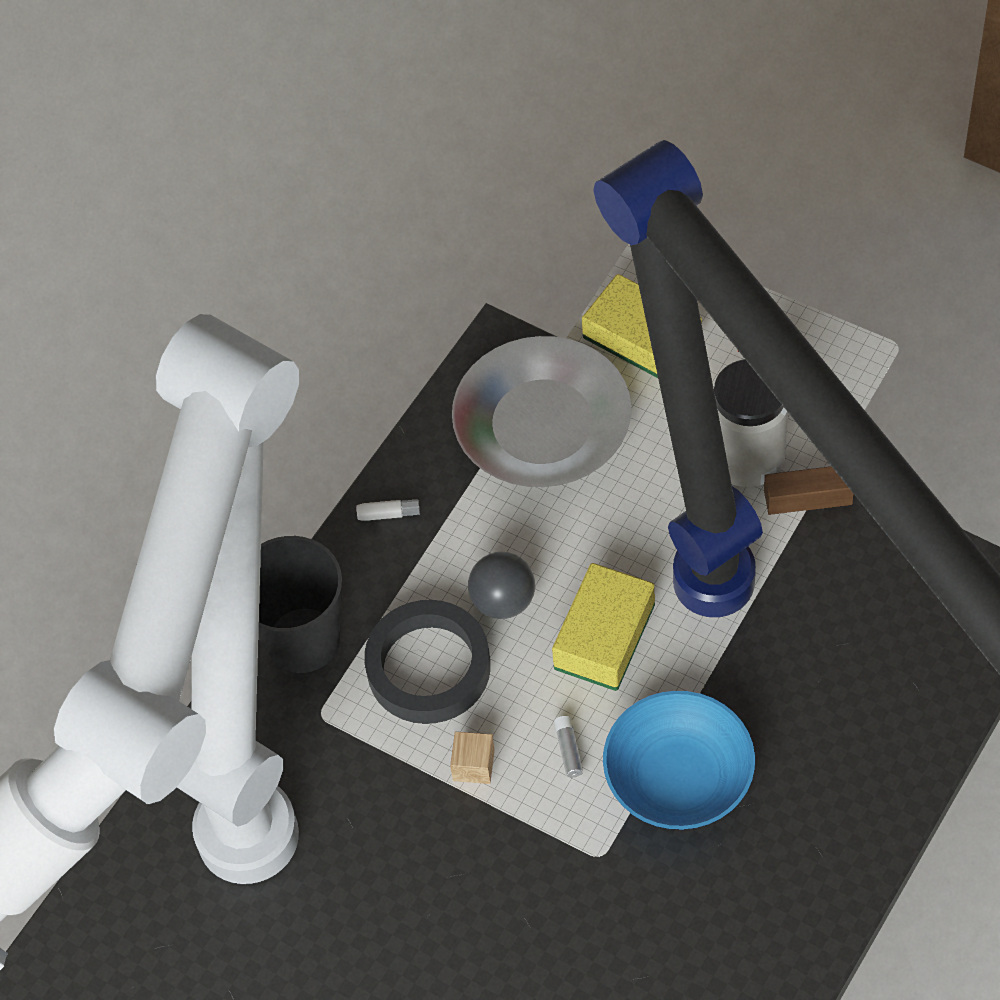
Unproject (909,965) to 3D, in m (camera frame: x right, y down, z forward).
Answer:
(0.475, 0.540, 2.903)

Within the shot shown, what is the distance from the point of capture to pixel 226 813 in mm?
1885

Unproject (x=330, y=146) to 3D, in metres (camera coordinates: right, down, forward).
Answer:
(-0.242, -0.505, 3.576)

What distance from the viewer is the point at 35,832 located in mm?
1518

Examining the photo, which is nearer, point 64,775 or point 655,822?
point 64,775

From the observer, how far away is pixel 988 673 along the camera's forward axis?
2063 millimetres

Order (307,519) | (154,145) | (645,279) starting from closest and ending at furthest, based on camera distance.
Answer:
(645,279)
(307,519)
(154,145)

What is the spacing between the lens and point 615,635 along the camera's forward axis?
205.9 cm

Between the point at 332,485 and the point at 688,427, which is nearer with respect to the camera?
the point at 688,427

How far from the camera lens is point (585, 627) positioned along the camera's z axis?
6.773ft

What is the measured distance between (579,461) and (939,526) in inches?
23.74

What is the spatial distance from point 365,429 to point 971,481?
2.611ft

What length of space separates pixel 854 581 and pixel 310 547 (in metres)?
0.460

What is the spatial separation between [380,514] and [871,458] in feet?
2.061

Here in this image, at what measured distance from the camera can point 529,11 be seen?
3.683m

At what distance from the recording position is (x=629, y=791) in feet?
6.608

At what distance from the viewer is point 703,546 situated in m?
2.011
